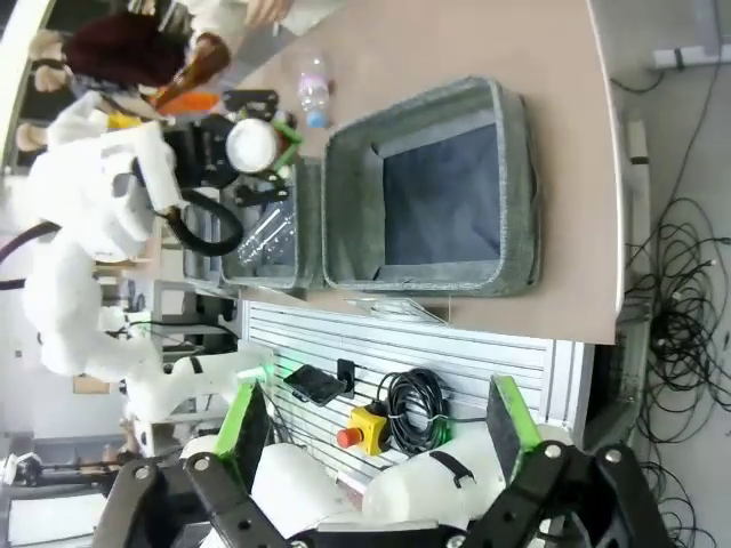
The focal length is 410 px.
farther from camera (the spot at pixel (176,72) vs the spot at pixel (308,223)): The spot at pixel (176,72)
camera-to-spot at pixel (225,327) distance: 253.8 cm
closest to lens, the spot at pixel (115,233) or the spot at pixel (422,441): The spot at pixel (115,233)
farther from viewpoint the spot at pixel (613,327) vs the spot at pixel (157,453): The spot at pixel (157,453)
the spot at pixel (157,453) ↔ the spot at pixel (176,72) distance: 215.9 cm
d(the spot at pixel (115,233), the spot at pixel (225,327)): 224.5 cm
